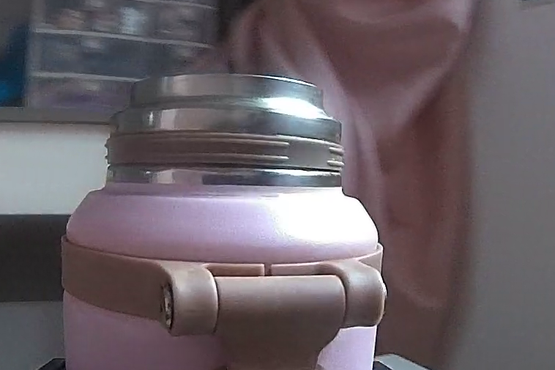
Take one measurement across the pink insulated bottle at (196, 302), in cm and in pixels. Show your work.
Actual size ≈ 6.2 cm
Opposite edges: (64, 304), (383, 300)
Size in the image = √((383 − 64)² + (304 − 300)²) = 319 px
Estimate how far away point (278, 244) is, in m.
0.094
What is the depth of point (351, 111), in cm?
88.0
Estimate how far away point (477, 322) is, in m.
0.897
